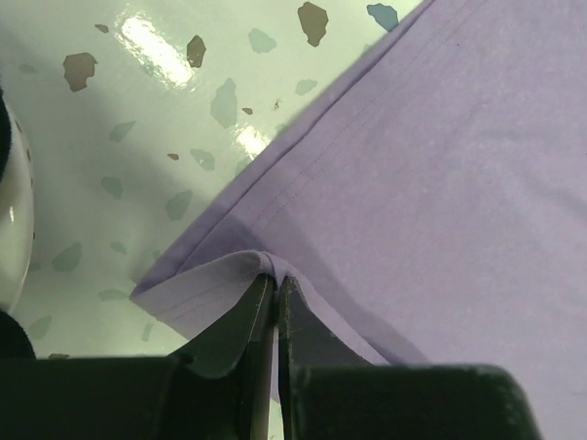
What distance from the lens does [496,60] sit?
21.5 centimetres

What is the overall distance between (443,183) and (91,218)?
0.192m

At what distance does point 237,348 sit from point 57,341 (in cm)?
15.6

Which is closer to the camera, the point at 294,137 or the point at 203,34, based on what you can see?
the point at 203,34

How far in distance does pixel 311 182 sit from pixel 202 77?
0.074 metres

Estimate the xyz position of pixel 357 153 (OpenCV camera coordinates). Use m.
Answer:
(0.035, -0.036, 0.206)

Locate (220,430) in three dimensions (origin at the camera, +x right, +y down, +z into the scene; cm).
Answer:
(-1.0, 3.0, 5.4)

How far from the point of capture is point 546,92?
0.750 feet

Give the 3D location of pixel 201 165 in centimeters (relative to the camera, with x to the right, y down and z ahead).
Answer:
(-4.5, -2.7, 18.6)

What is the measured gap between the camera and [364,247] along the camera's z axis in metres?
0.221

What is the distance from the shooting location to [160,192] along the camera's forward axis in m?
0.184

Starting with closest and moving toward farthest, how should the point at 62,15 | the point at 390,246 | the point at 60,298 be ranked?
the point at 62,15 < the point at 60,298 < the point at 390,246

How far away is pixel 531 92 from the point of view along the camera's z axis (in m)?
0.226

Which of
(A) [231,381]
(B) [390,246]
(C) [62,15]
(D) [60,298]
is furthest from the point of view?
(B) [390,246]

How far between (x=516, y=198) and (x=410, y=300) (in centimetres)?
9.6

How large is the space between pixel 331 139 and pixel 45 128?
13.3 centimetres

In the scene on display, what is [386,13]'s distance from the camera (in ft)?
0.630

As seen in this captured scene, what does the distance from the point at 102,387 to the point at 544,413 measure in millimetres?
376

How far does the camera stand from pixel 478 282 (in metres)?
0.250

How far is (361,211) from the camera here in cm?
21.5

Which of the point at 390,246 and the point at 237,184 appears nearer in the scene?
the point at 237,184

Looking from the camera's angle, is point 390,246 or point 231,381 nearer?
point 231,381

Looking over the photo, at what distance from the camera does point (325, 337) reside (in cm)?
8.5
